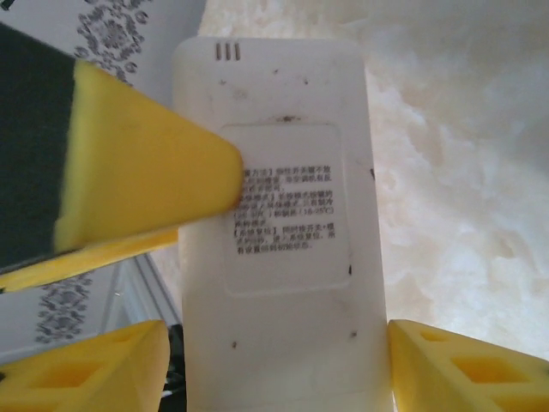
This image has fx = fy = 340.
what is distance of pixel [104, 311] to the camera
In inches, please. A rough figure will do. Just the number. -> 23
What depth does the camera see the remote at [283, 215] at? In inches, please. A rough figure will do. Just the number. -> 3
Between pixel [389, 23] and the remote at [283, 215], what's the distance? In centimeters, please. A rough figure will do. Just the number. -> 17
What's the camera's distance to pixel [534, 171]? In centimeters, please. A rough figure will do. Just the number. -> 15
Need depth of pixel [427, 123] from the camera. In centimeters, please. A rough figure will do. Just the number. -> 18
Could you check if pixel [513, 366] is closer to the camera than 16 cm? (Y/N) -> Y
